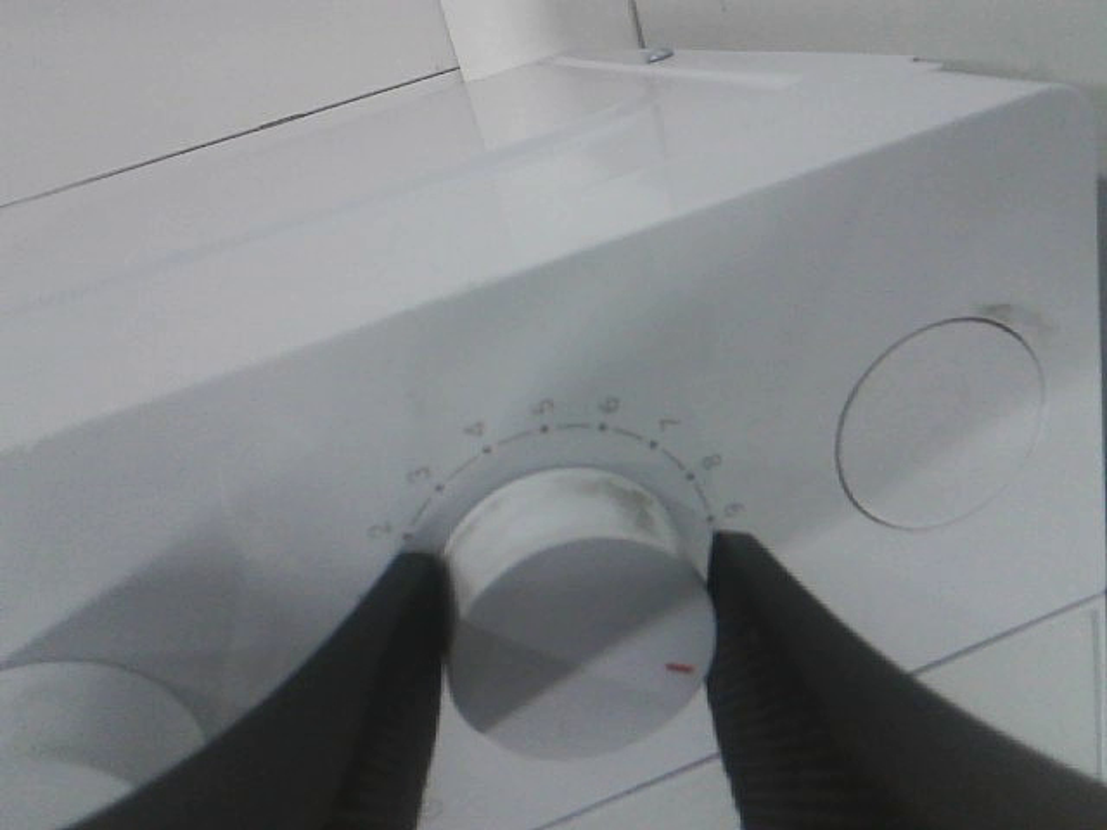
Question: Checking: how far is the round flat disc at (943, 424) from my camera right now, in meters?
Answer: That's 0.133 meters.

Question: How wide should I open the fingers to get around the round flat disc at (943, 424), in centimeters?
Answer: I'd put it at 3.5 centimeters.

